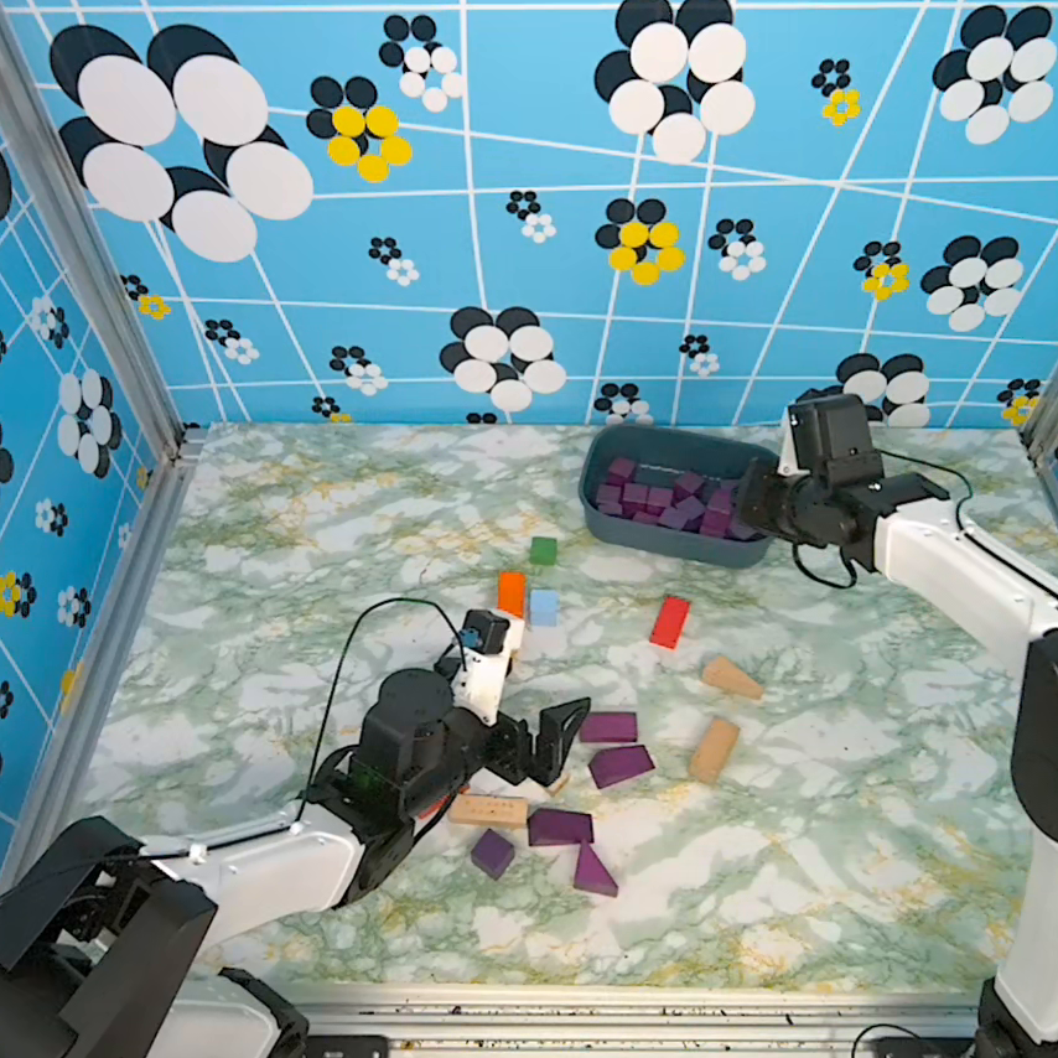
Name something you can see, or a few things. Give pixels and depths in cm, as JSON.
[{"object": "purple cube", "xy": [493, 855], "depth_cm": 86.3}, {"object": "purple triangle block", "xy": [592, 875], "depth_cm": 84.5}, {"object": "red brick", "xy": [672, 612], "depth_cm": 104.9}]
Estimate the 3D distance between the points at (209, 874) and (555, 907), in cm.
43.0
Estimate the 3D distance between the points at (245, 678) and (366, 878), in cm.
41.1
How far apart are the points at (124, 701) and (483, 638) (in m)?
0.480
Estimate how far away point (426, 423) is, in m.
1.236
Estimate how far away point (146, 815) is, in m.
0.903
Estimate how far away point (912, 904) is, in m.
0.846
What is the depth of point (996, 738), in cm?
95.0
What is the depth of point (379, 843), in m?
0.661
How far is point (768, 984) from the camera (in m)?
0.806
